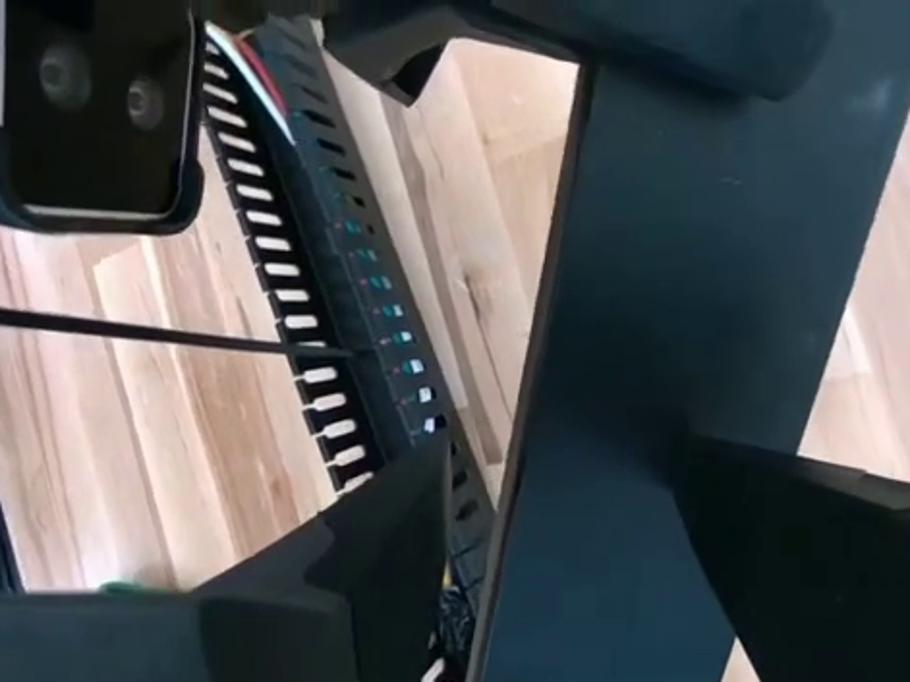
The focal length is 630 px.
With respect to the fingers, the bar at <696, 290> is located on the right.
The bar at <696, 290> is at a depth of 9.6 centimetres.
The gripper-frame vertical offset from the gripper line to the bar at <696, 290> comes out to 3.1 centimetres up.
